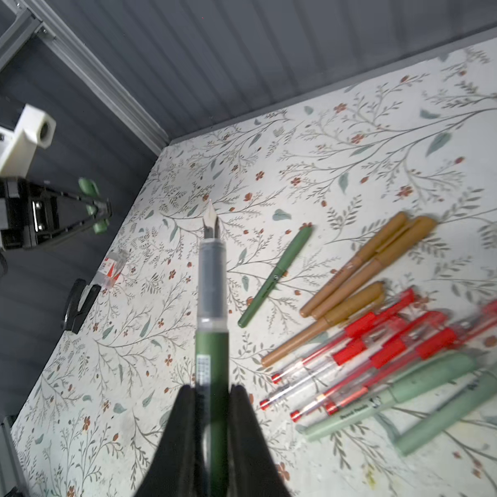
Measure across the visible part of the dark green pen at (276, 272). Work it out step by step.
Actual size ≈ 14.1 cm
Opposite edges: (239, 325), (310, 226)
Size in pixels = √((310 - 239)² + (325 - 226)²) = 122 px
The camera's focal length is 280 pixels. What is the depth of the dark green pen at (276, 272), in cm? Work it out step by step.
Distance = focal length · actual size / size in pixels = 280 · 14.1 / 122 = 32.4 cm
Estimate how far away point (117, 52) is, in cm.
64.8
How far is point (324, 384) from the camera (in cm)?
25.1
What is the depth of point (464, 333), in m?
0.207
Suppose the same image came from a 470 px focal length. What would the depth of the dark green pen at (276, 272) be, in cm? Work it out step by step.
Distance = focal length · actual size / size in pixels = 470 · 14.1 / 122 = 54.3 cm
